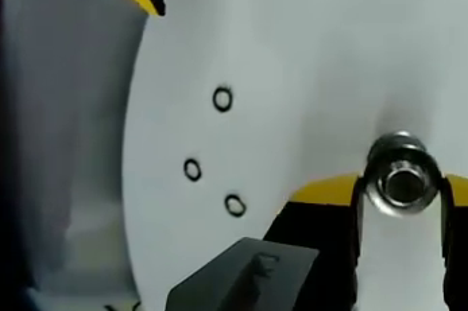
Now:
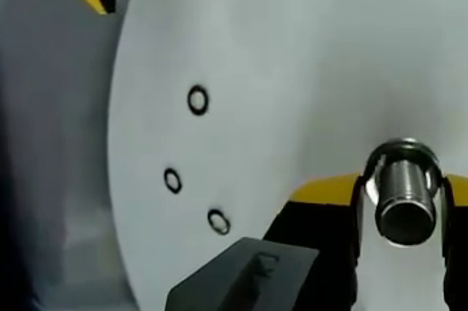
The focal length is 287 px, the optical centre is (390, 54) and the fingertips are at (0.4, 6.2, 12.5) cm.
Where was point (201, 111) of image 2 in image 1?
[225, 108]
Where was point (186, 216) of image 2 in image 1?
[203, 202]
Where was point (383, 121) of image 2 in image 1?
[384, 122]
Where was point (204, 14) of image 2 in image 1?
[226, 22]
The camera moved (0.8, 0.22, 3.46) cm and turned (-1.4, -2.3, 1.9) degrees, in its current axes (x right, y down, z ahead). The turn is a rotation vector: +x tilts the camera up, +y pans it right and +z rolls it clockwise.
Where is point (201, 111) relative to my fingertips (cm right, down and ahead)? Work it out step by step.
Same point in image 1: (225, 108)
Lens distortion: too large to triangulate
Depth ~ 14.6 cm
Right of the camera ~ -11.6 cm
Down from the camera ~ 3.5 cm
Offset = (right, down, depth) - fingertips = (-11.6, 3.5, 14.6) - (0.4, 6.2, 12.5) = (-12.0, -2.7, 2.1) cm
Between the fingers? no
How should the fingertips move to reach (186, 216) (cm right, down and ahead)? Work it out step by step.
Same point in image 1: (203, 202)
Lens distortion: too large to triangulate
Depth ~ 13.6 cm
Right of the camera ~ -14.0 cm
Down from the camera ~ 11.1 cm
Offset = (right, down, depth) - fingertips = (-14.0, 11.1, 13.6) - (0.4, 6.2, 12.5) = (-14.4, 4.9, 1.1) cm
Between the fingers? no
